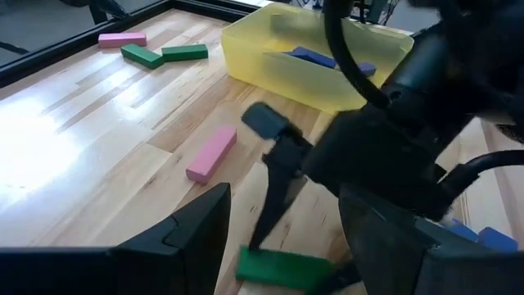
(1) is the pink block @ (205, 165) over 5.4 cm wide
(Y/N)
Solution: N
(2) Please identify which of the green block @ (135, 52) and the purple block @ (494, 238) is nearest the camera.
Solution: purple block
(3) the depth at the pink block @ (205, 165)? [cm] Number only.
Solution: 27.3
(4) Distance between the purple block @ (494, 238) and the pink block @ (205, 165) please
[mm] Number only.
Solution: 278
